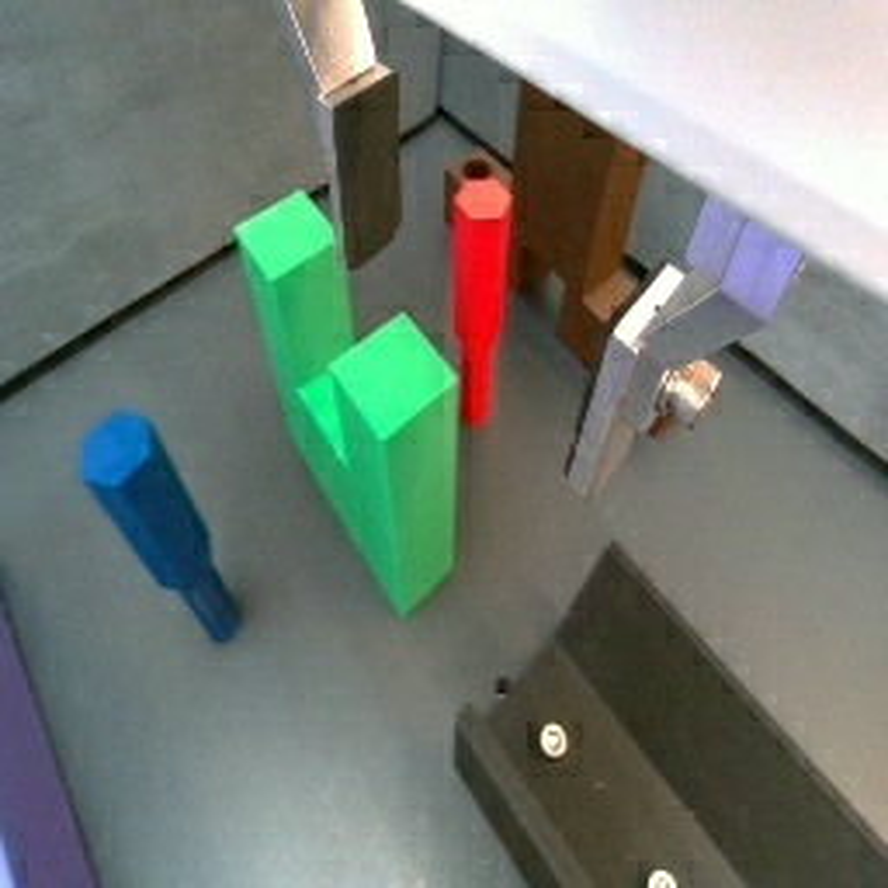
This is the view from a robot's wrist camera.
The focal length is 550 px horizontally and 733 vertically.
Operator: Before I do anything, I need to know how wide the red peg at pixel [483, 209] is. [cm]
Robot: 2.1cm.
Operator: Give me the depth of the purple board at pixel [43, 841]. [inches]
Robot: 7.0in.
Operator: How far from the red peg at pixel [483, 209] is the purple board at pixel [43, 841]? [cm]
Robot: 22.7cm.
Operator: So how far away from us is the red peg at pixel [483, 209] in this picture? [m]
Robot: 0.212m.
